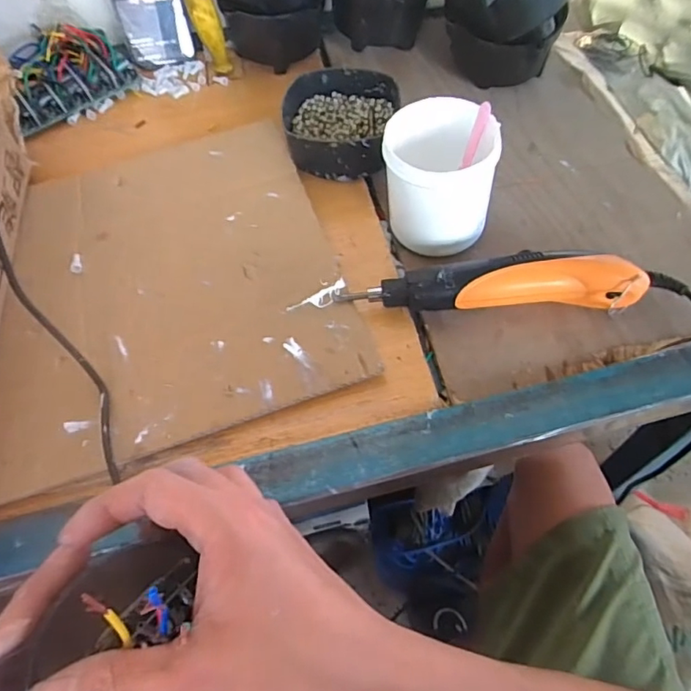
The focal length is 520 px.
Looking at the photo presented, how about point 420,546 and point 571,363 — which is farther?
point 420,546

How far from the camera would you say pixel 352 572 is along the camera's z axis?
105.4 cm

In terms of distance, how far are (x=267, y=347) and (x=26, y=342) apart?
21.1 centimetres

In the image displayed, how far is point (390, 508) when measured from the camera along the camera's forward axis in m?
1.008

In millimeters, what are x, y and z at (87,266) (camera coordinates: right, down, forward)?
(-240, -74, 498)

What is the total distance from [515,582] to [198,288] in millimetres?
441

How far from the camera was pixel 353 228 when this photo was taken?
50.9cm

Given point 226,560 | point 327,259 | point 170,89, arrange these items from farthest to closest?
point 170,89 > point 327,259 > point 226,560

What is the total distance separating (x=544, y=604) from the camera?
50.4 cm

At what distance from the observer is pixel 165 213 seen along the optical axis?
523 mm

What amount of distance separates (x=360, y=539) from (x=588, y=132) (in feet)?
2.768

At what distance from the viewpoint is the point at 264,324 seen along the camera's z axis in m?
0.447

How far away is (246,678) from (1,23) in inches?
31.49

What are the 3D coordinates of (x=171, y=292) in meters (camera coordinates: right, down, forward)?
(-0.155, -0.048, 0.476)

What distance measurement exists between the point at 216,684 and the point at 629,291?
0.388 metres

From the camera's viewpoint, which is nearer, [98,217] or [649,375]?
[649,375]

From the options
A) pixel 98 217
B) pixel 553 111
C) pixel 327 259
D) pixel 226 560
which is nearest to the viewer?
pixel 226 560

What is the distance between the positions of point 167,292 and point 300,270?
0.398ft

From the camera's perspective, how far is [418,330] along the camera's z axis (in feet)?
1.503

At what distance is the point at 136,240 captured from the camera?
0.508m

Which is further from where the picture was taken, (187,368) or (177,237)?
(177,237)

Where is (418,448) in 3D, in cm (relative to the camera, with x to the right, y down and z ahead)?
(5.6, 7.7, 39.1)

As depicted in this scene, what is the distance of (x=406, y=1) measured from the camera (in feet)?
1.947
